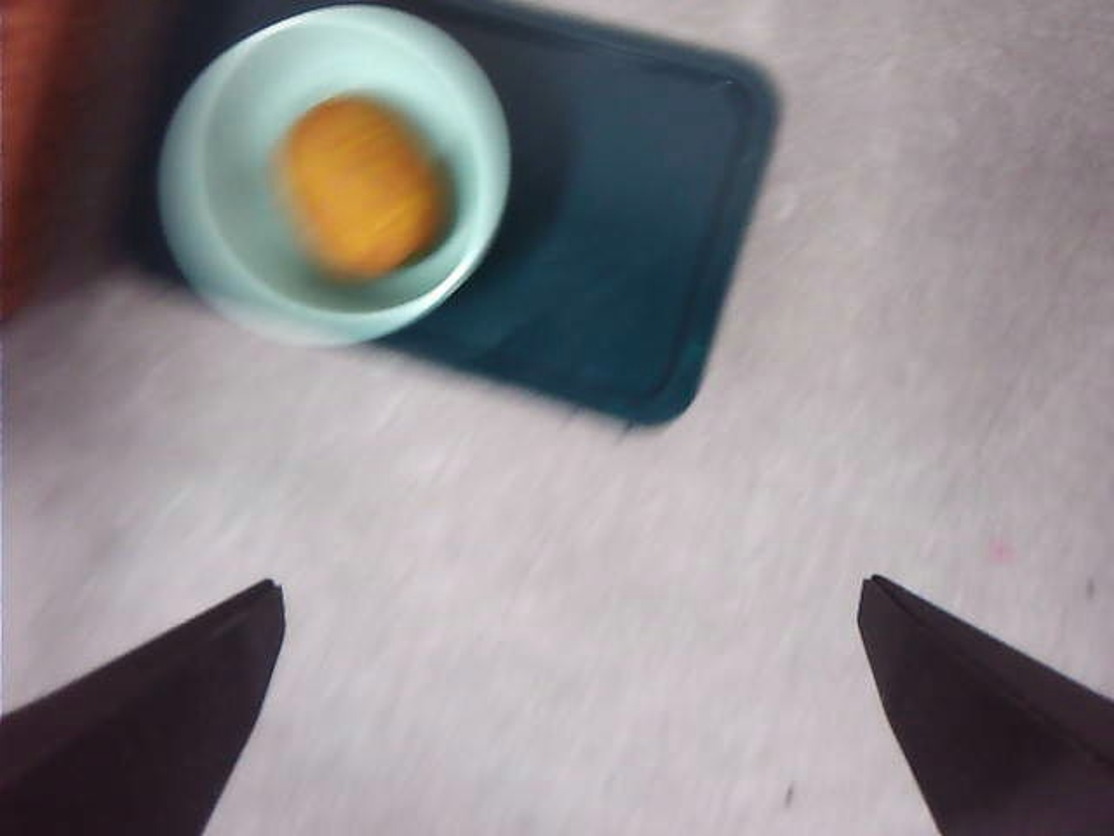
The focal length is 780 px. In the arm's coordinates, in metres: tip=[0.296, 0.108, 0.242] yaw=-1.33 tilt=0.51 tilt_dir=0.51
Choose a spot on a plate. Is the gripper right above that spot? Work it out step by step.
Plate: at (644, 263)
Going straight down, the gripper lands at: (643, 545)
Offset right in the picture ≈ 0.001 m
Offset up in the picture ≈ 0.120 m
Picture right, in the arm's axes = (cos(yaw), sin(yaw)) = (cos(-1.33), sin(-1.33)) = (0.238, -0.971)
Picture up, in the arm's axes = (-sin(yaw), cos(yaw)) = (0.971, 0.238)
Move = offset right × picture right + offset up × picture up = 0.001 × (0.238, -0.971) + 0.120 × (0.971, 0.238) = (0.117, 0.028) m
Target = tip + move = (0.296, 0.108) + (0.117, 0.028) = (0.413, 0.136) m
Distance to move = √(0.117² + 0.028²) = 0.120 m
Lined up (within 0.02 m)? 0.120 ≥ 0.02, so no
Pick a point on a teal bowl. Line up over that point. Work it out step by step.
Teal bowl: at (211, 194)
Going straight down, the gripper lands at: (643, 545)
Offset right in the picture ≈ -0.164 m
Offset up in the picture ≈ 0.135 m
Picture right, in the arm's axes = (cos(yaw), sin(yaw)) = (cos(-1.33), sin(-1.33)) = (0.238, -0.971)
Picture up, in the arm's axes = (-sin(yaw), cos(yaw)) = (0.971, 0.238)
Move = offset right × picture right + offset up × picture up = -0.164 × (0.238, -0.971) + 0.135 × (0.971, 0.238) = (0.092, 0.191) m
Target = tip + move = (0.296, 0.108) + (0.092, 0.191) = (0.388, 0.299) m
Distance to move = √(0.092² + 0.191²) = 0.212 m
Lined up before the move (within 0.02 m)? 0.212 ≥ 0.02, so no
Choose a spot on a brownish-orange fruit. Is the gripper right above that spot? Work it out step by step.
Brownish-orange fruit: at (357, 185)
Going straight down, the gripper lands at: (643, 545)
Offset right in the picture ≈ -0.108 m
Offset up in the picture ≈ 0.139 m
Picture right, in the arm's axes = (cos(yaw), sin(yaw)) = (cos(-1.33), sin(-1.33)) = (0.238, -0.971)
Picture up, in the arm's axes = (-sin(yaw), cos(yaw)) = (0.971, 0.238)
Move = offset right × picture right + offset up × picture up = -0.108 × (0.238, -0.971) + 0.139 × (0.971, 0.238) = (0.109, 0.138) m
Target = tip + move = (0.296, 0.108) + (0.109, 0.138) = (0.405, 0.246) m
Distance to move = √(0.109² + 0.138²) = 0.176 m
Lined up (within 0.02 m)? 0.176 ≥ 0.02, so no
